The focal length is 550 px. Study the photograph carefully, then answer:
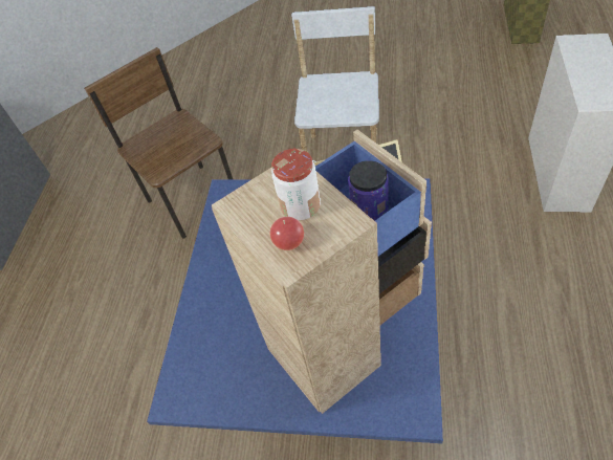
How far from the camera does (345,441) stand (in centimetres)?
233.0

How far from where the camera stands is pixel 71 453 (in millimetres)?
2438

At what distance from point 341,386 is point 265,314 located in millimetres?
321

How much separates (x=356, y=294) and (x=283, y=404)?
524 millimetres

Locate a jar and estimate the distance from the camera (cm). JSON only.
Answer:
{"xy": [369, 188], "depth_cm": 114.0}

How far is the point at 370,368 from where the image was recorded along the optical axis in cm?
153.6

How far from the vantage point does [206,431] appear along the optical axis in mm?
2426

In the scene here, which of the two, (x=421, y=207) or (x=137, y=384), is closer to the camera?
(x=421, y=207)

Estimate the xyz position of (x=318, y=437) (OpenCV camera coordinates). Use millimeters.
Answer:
(49, 882, 2353)

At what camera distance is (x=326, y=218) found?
3.520 ft

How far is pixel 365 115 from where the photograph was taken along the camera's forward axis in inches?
112.31

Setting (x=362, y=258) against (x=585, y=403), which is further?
(x=585, y=403)

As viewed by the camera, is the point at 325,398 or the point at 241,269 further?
the point at 325,398

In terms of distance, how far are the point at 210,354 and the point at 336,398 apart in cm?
41.0

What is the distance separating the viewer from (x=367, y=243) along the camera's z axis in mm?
1077

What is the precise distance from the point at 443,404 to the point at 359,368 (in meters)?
1.066

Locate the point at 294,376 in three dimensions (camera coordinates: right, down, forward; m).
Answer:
(-0.031, 0.401, 1.512)

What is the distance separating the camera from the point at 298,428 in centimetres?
149.9
